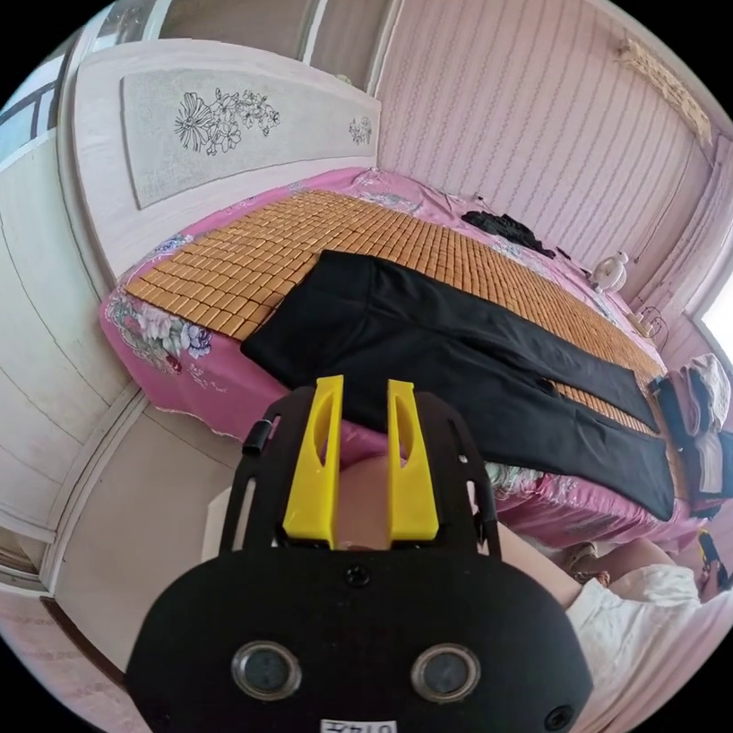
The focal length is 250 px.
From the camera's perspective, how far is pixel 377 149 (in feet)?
6.118

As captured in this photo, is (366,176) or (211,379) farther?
(366,176)

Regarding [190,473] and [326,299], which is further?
[190,473]

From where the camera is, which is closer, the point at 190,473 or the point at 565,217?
the point at 190,473

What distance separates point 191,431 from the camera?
0.864m

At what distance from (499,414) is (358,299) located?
1.175 feet

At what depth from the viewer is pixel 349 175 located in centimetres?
143.8

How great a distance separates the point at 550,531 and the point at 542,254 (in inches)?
66.22

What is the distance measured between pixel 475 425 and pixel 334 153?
1.712 m

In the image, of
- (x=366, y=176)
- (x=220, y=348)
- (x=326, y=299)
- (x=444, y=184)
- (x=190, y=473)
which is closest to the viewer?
(x=220, y=348)

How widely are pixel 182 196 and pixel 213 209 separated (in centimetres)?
15.1

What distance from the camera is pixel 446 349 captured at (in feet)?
1.559

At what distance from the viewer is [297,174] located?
1.045 m

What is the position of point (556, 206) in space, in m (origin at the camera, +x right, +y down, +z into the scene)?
(1.772, -1.520, 1.686)

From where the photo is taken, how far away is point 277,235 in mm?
675

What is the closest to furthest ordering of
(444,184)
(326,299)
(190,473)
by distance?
(326,299) → (190,473) → (444,184)

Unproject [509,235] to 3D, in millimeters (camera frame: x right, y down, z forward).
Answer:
(914, -852, 1354)

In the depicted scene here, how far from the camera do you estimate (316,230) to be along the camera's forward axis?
0.742 meters

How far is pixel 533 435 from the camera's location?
400 mm

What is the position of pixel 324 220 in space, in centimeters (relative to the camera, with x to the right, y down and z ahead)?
(-14.9, -51.9, 81.4)

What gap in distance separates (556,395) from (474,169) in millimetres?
2335

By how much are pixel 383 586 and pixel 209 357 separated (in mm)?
472

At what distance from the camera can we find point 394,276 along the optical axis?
61.4 cm
